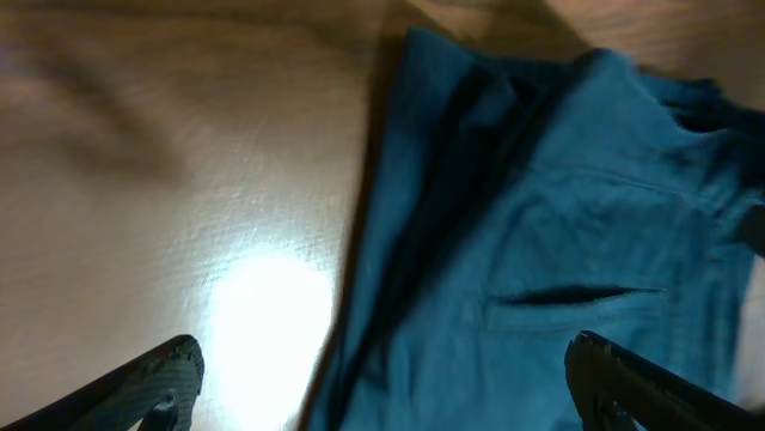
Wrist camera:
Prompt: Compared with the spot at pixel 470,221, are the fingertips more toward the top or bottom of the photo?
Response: bottom

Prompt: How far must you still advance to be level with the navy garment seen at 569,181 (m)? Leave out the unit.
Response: 0.096

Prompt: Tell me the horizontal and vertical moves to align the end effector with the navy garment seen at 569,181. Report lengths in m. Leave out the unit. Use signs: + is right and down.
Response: [0.085, -0.009]

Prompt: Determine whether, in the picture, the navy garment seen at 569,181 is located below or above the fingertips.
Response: above

